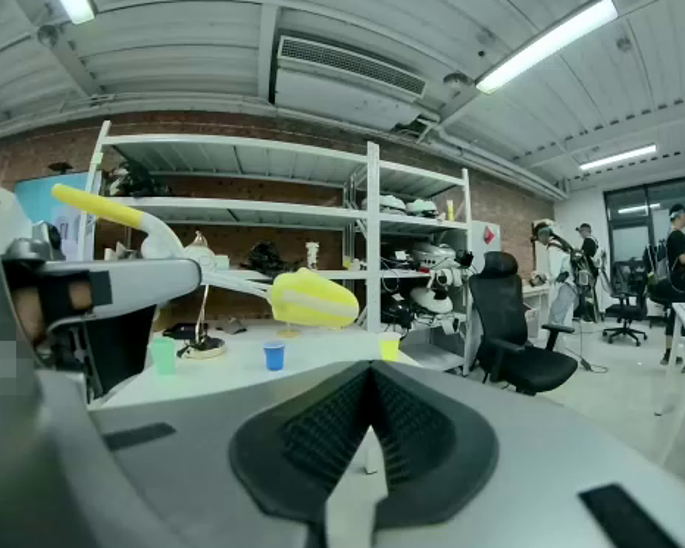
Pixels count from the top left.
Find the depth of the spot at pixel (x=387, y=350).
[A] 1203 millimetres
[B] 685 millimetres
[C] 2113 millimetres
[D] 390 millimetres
B
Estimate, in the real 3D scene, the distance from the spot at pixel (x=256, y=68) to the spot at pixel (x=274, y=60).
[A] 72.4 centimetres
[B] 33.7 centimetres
B
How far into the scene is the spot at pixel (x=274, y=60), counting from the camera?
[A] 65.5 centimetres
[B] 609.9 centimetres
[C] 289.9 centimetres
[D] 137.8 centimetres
D
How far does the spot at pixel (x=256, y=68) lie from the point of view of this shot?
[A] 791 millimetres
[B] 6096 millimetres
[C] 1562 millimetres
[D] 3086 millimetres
C
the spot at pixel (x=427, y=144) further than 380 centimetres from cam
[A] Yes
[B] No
B
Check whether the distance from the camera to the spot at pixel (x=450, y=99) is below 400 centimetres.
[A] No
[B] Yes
B
